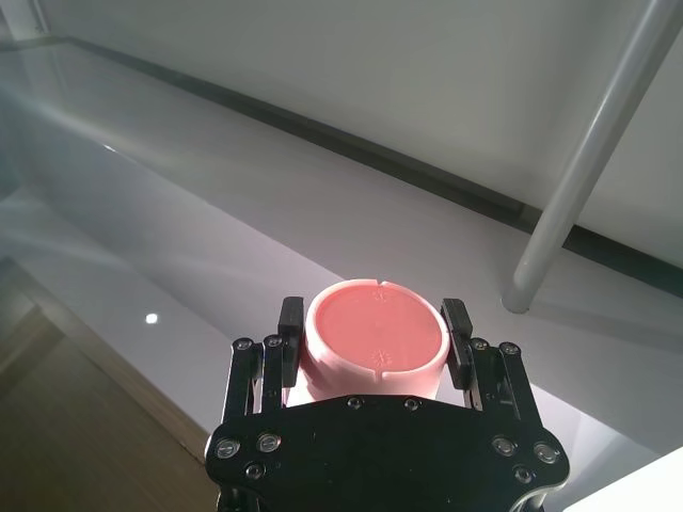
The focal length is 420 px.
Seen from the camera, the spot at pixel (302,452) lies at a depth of 11 centimetres.
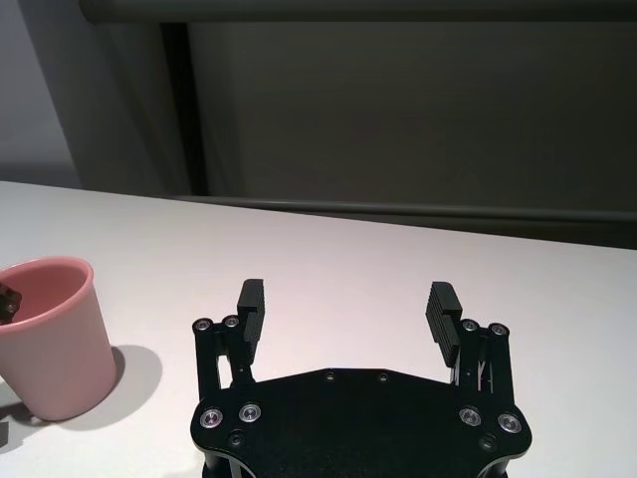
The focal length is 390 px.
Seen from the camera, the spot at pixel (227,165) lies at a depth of 97 centimetres.
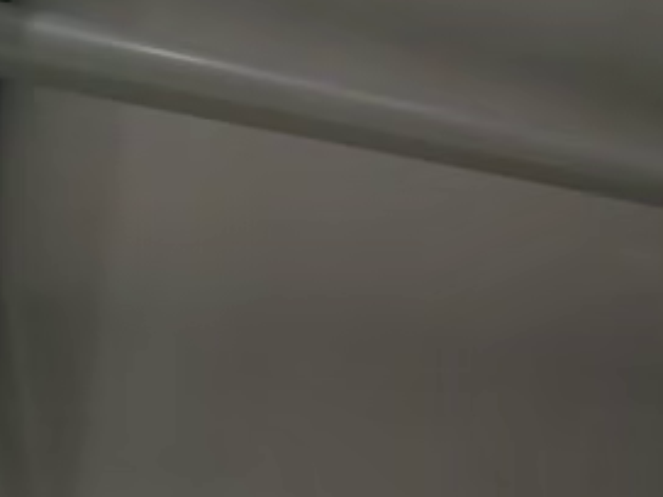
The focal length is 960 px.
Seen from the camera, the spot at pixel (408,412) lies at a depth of 99 centimetres.
